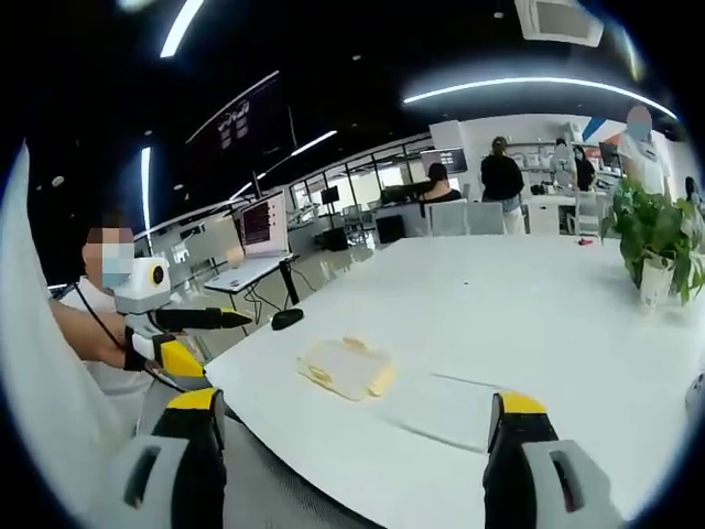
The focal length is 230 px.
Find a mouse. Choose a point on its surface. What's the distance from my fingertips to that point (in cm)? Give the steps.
Where the fingertips would meet: at (373, 376), depth ≈ 12.8 cm
Mouse: at (284, 319), depth ≈ 62.4 cm
Forward = object depth − fingertip depth = 62.4 − 12.8 = 49.6 cm
Right of the fingertips ≈ -20.5 cm
Down from the fingertips ≈ 4.9 cm
Total distance = √(forward² + right² + down²) = √(49.6² + (-20.5)² + 4.9²) = 53.9 cm
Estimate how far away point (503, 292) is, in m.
0.496
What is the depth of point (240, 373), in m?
0.452
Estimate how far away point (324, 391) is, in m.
0.361
